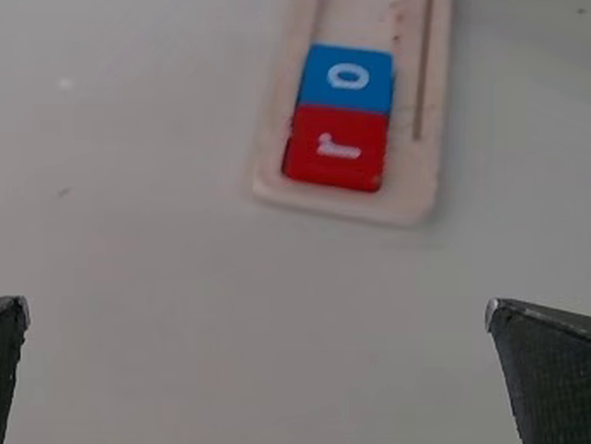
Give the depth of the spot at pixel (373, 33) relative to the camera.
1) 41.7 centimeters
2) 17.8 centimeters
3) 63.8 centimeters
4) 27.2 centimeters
4

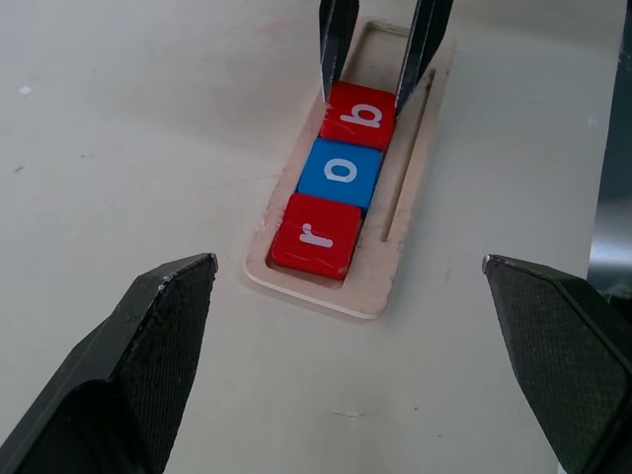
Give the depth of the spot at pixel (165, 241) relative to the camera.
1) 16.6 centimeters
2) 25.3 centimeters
1

